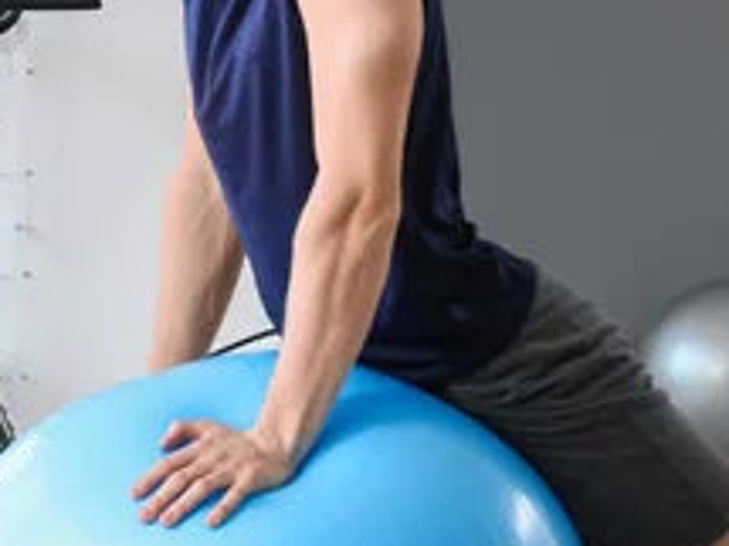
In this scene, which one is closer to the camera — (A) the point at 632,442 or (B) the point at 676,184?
(A) the point at 632,442

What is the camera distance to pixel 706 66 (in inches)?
246

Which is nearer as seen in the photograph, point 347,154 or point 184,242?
point 347,154

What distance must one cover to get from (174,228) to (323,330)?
1.49 feet

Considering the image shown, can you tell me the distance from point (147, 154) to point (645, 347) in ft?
5.02

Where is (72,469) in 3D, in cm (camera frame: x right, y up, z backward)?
(-26, -18, -191)

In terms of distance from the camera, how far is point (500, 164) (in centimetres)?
623

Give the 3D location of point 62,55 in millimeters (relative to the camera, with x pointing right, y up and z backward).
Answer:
(-876, 630, -6104)

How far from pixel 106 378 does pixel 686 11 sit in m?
2.00

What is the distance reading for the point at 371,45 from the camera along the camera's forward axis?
6.19 feet

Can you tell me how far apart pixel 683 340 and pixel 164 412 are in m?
3.83

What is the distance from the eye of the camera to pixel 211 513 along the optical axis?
1828 mm

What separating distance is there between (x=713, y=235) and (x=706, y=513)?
4.25 meters

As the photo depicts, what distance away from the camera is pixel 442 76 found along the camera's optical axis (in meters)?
2.04

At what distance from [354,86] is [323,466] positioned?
13.3 inches

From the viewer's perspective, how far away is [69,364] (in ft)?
20.1

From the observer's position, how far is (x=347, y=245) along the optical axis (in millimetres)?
1891

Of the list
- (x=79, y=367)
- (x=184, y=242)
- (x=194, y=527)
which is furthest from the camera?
(x=79, y=367)

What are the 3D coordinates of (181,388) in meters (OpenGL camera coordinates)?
(-0.17, -0.11, -1.98)

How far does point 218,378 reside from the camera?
2.00 meters

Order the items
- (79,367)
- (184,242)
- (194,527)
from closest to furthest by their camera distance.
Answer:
(194,527)
(184,242)
(79,367)

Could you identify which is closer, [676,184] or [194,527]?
[194,527]

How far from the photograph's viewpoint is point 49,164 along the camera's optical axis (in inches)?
240
